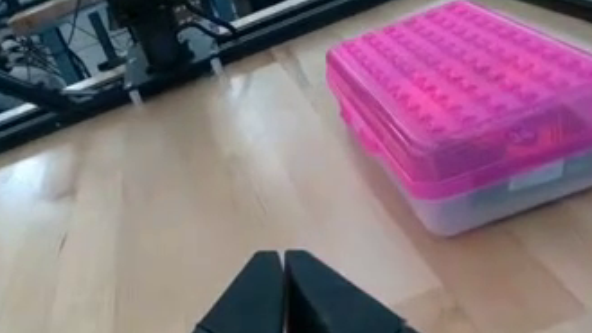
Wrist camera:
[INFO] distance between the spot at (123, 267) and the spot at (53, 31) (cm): 162.9
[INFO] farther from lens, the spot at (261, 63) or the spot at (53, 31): spot at (53, 31)
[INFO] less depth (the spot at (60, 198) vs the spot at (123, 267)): spot at (123, 267)
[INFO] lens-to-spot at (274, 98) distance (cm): 59.6
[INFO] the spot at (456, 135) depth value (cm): 31.7
